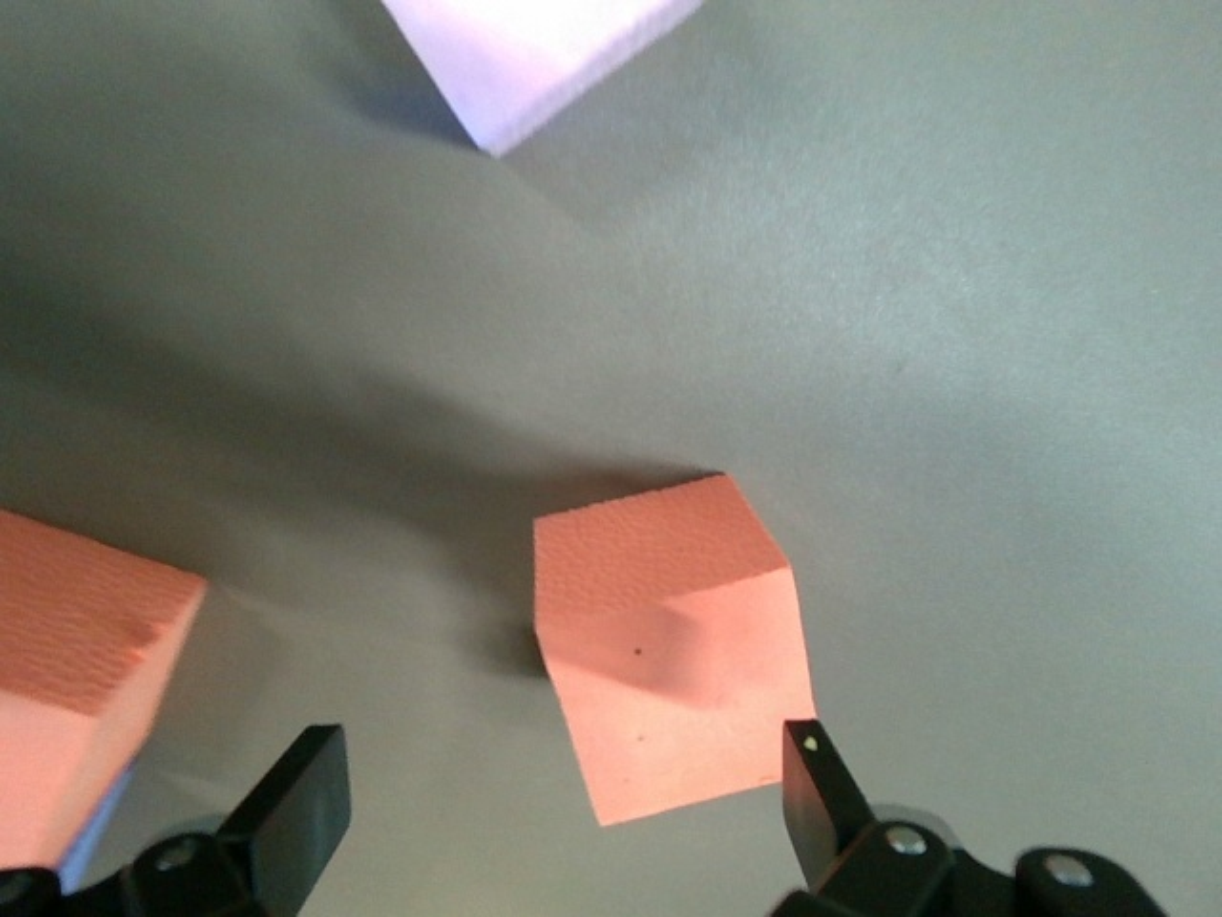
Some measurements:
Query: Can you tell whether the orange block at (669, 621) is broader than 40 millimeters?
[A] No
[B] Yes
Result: B
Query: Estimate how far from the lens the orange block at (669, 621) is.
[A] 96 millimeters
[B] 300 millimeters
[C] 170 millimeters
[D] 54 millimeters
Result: C
